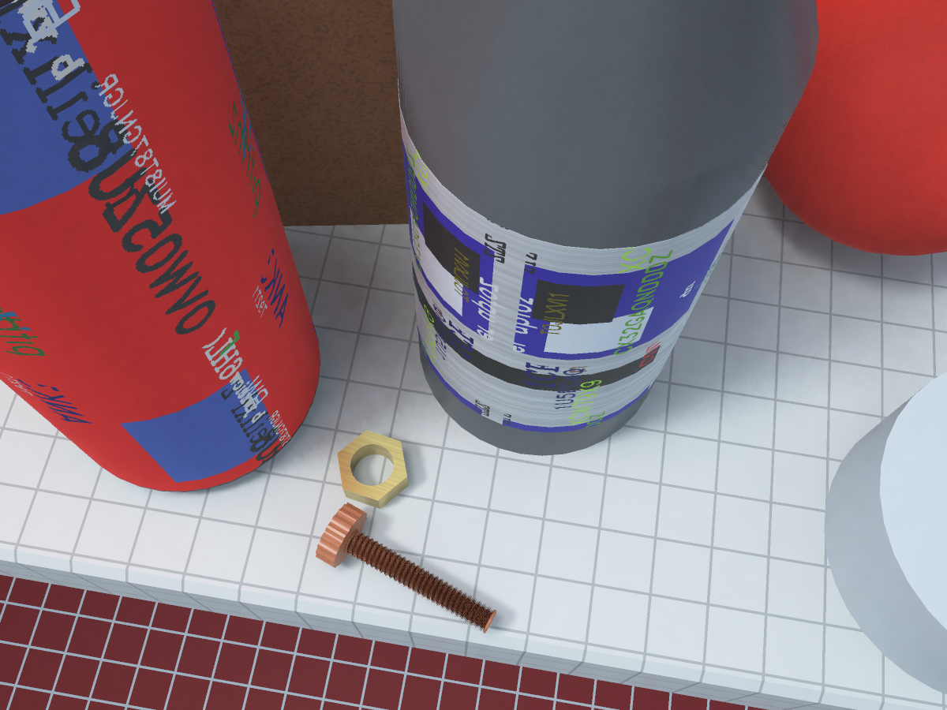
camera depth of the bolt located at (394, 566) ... 18.2 cm
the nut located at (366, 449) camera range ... 19.5 cm
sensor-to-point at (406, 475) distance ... 19.0 cm
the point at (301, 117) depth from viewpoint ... 18.4 cm
